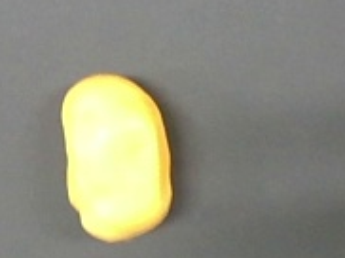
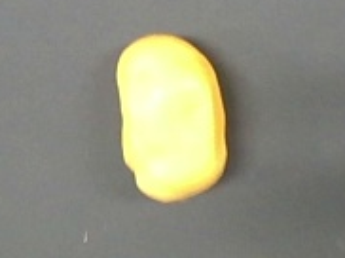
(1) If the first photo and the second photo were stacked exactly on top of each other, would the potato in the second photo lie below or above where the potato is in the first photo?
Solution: Above
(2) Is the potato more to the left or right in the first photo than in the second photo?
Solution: Left
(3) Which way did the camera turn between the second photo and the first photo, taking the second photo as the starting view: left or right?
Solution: Right
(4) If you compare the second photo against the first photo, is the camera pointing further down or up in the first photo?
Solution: Up
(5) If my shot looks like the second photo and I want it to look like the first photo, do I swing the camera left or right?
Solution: Right
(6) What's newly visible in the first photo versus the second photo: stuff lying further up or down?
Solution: Up
